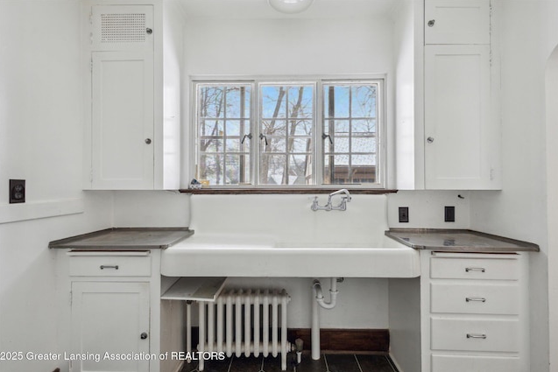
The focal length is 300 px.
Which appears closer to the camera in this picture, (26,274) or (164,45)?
(26,274)

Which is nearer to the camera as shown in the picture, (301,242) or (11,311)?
(11,311)

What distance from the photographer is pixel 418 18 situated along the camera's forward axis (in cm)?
184

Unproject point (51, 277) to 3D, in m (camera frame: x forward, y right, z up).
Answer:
(1.60, -1.23, -0.50)

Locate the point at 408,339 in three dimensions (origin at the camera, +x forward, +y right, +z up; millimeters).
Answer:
(1763, 769, -910)

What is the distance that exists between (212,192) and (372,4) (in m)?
1.71

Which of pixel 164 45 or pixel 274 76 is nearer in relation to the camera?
pixel 164 45

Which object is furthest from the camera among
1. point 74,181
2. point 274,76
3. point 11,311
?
point 274,76

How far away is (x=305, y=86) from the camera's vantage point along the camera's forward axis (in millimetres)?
2262

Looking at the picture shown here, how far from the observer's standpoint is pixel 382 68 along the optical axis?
2187 mm

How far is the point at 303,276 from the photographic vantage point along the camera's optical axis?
1591mm

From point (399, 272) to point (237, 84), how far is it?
67.5 inches

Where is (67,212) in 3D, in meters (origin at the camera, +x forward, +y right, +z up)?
(1.74, -1.24, -0.15)

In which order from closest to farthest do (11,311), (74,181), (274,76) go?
(11,311)
(74,181)
(274,76)

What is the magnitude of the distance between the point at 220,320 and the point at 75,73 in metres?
1.78

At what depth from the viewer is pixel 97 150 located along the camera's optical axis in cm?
189

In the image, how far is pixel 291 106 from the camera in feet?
7.43

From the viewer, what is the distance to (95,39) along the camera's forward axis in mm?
1877

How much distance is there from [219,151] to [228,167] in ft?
0.45

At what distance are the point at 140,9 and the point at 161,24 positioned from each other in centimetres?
17

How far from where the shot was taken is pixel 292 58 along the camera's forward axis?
221 cm

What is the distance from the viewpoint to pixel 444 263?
159 cm

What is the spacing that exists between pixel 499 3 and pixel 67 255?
9.60 ft
